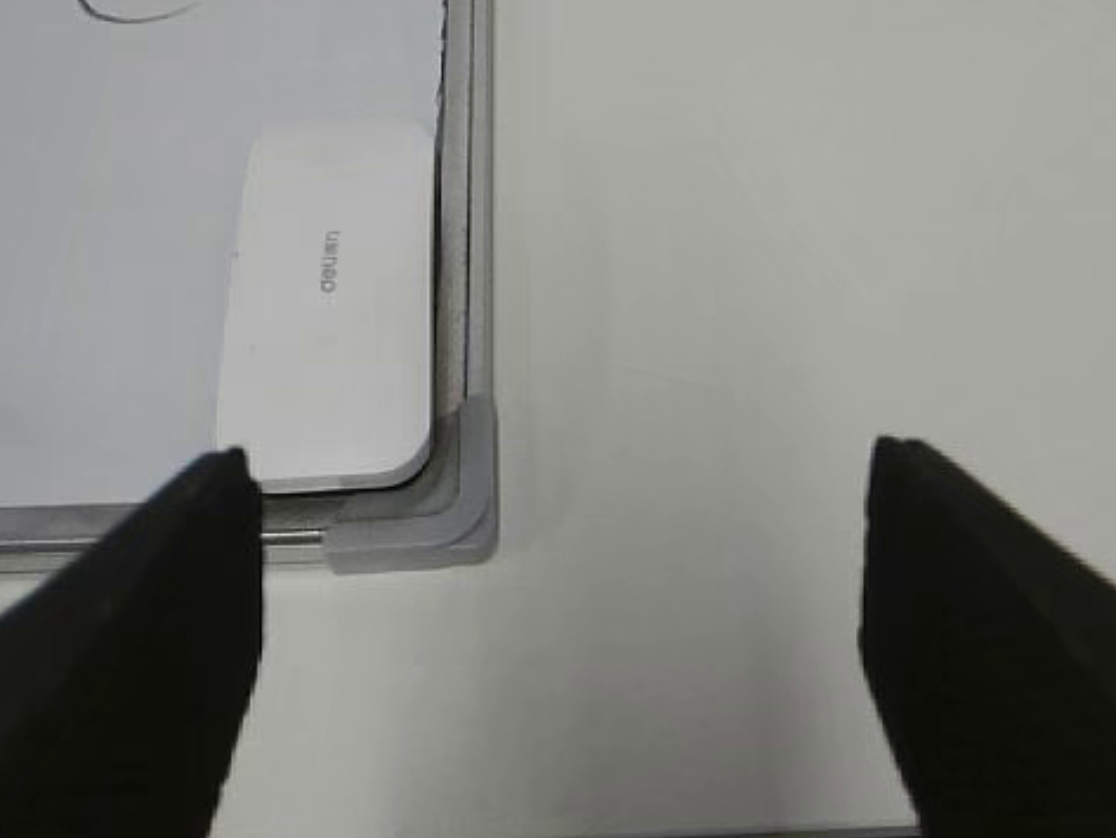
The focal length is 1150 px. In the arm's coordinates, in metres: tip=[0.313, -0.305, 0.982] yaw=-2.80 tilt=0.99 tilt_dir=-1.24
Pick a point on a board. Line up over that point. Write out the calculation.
Board: at (93, 232)
Going straight down, the gripper lands at: (542, 816)
Error right in the image ≈ -0.151 m
Error up in the image ≈ 0.186 m
Image right, in the arm's axes = (cos(yaw), sin(yaw)) = (cos(-2.80), sin(-2.80)) = (-0.942, -0.335)
Image up, in the arm's axes = (-sin(yaw), cos(yaw)) = (0.335, -0.942)
Move = error right * image right + error up * image up = -0.151 * (-0.942, -0.335) + 0.186 * (0.335, -0.942) = (0.205, -0.125) m
Goal = tip + move = (0.313, -0.305) + (0.205, -0.125) = (0.518, -0.430) m
Distance to move = sqrt(0.205^2 + (-0.125)^2) = 0.240 m
Lined up already (within 0.02 m)? 0.240 >= 0.02, so no
